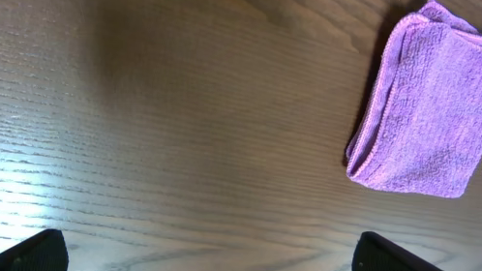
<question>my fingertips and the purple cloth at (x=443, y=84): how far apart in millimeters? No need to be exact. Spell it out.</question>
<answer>two hundred eighty-nine millimetres</answer>
